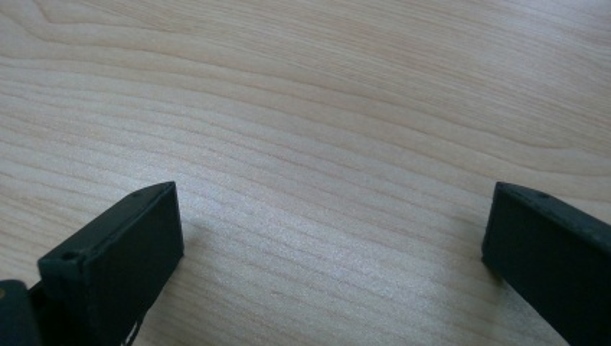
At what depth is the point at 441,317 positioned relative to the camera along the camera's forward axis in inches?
3.48

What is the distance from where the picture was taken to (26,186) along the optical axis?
107 mm

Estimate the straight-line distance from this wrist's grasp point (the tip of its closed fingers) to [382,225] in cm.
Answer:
2.3

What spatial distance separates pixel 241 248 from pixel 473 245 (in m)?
0.07

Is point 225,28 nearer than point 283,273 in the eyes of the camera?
No

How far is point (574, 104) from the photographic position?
0.12 meters

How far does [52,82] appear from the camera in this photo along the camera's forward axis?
0.13m

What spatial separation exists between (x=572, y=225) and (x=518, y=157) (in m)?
0.06

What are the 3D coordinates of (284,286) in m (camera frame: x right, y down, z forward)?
(-0.006, 0.034, 0.092)

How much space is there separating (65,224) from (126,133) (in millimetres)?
37

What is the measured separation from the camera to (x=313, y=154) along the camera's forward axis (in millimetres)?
112

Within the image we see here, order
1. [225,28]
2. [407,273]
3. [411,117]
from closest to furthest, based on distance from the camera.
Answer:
[407,273]
[411,117]
[225,28]

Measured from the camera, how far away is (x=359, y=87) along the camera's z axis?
12.6cm

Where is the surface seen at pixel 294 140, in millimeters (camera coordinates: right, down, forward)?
(-4, -12, 115)

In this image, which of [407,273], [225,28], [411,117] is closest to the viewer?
[407,273]

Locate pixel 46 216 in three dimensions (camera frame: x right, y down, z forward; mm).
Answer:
(-85, 15, 102)

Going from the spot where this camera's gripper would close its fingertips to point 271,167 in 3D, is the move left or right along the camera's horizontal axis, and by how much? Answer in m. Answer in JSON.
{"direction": "left", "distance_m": 0.020}

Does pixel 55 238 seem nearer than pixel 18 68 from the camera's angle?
Yes

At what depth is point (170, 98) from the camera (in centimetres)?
12.3

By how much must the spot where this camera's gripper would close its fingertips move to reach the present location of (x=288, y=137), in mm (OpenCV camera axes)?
(-15, -19, 3)

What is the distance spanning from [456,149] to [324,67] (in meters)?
0.06

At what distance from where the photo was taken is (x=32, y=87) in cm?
12.6

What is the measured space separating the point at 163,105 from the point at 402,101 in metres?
0.09

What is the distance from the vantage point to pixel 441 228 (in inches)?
3.93

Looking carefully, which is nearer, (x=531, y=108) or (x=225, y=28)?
(x=531, y=108)

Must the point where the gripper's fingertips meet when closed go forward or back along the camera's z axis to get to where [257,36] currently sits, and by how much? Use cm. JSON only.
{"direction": "forward", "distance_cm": 2.6}

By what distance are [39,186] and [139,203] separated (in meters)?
0.07
